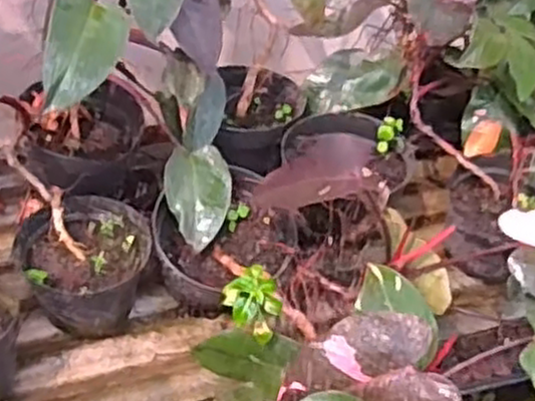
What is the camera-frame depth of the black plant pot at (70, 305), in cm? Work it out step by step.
Opposite edges: (81, 195), (81, 338)
Actual span parallel to the image plane ≈ 19.4 cm
Span in pixels = 338 - 195 = 143 px
Focal length ≈ 770 px
Depth = focal length * actual span / span in pixels = 770 * 19.4 / 143 = 104.5 cm
